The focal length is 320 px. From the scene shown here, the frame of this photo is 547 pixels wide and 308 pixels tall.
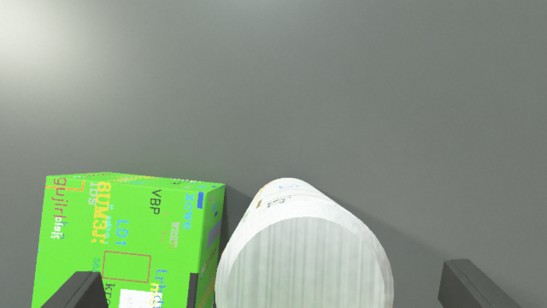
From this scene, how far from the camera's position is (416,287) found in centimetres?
22.2

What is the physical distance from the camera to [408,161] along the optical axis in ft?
0.735

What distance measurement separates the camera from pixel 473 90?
8.84 inches

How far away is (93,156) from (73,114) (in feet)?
0.112

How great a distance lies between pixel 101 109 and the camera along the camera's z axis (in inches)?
8.91

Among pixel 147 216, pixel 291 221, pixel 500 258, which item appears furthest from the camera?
pixel 500 258

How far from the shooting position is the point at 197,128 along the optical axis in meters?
0.226

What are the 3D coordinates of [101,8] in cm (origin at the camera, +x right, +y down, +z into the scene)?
(-12.4, -10.5, 22.8)

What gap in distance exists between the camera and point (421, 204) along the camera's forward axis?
223 millimetres

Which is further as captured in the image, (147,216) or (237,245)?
(147,216)

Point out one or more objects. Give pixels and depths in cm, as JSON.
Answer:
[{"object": "can", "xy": [302, 255], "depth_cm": 9.0}, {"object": "box", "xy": [132, 238], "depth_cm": 16.3}]

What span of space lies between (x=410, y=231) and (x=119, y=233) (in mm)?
186

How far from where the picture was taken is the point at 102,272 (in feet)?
0.535

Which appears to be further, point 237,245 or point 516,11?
point 516,11

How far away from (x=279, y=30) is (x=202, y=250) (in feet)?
0.516

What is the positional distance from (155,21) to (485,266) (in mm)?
290

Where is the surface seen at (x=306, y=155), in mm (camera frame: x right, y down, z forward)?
(23, 1, 225)

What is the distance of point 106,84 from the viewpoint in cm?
22.7
